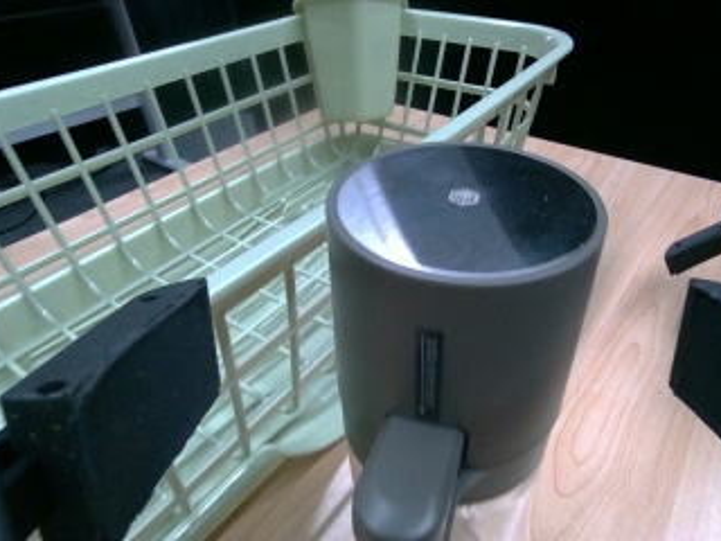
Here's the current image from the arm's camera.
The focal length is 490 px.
### Camera-to-basket at (86, 91) range? (Unit: centimetres) Round it.
30cm

### Camera-to-container at (469, 294) range? (Unit: centimetres) Round it.
8cm

### Camera-to-handle at (406, 479) range? (Unit: centimetres) Round it.
9cm

### Camera-to-surface at (670, 350) range? (Unit: centimetres) Round it.
30cm

### Camera-to-surface at (575, 458) range? (Unit: centimetres) Round it.
25cm

### Camera-to-surface at (246, 451) range? (Unit: centimetres) Round it.
21cm

### quick q: the surface at (260, 519) under 34cm from the cam? (Y/N)
Y

### How far away from the viewer does the surface at (625, 224) sit? (Unit: centimetres) Round it.
42cm

